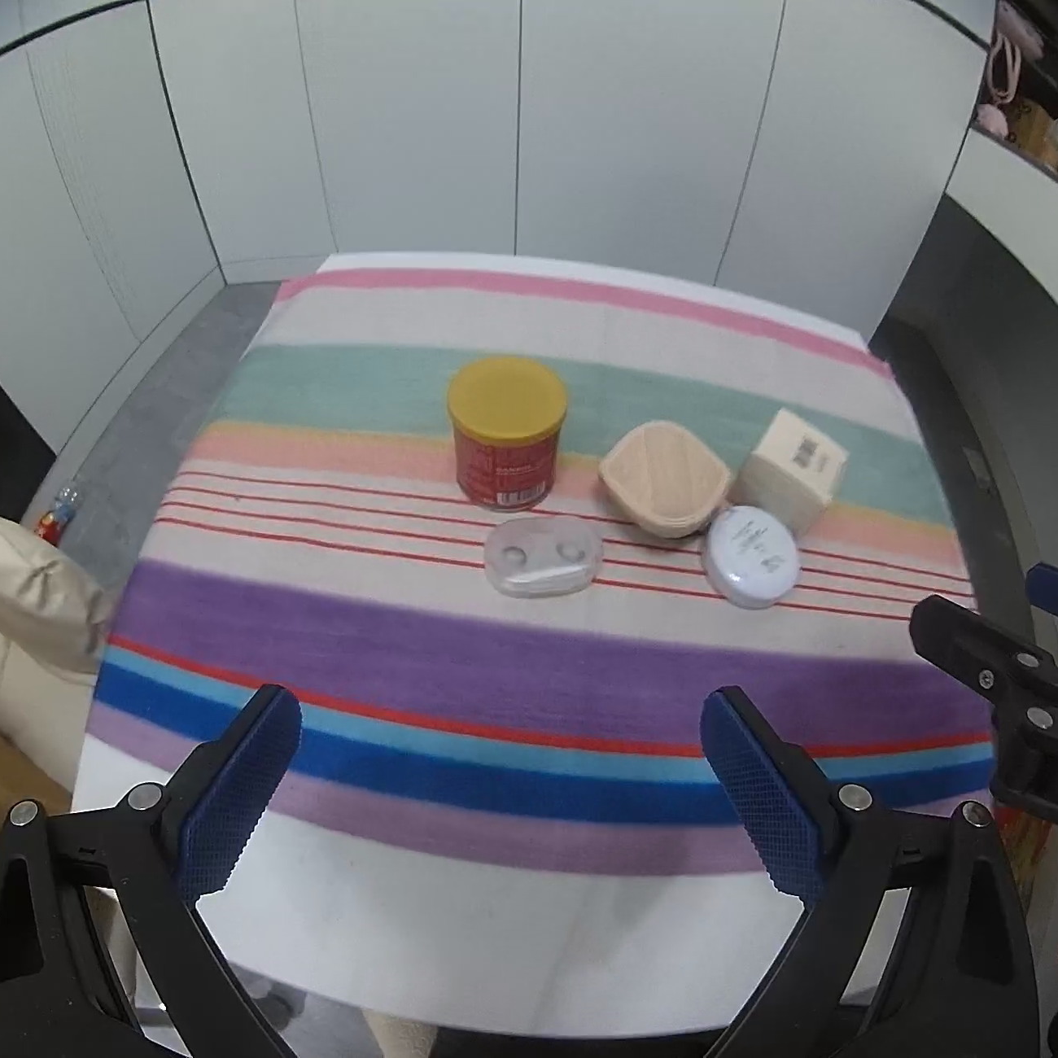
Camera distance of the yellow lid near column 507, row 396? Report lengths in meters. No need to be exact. 0.23 m
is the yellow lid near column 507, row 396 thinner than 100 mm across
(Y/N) Y
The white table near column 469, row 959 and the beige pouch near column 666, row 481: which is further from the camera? The beige pouch
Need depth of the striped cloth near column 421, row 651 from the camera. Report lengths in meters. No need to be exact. 0.23 m
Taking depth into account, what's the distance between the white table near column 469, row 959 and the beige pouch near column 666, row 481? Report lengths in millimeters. 243 mm
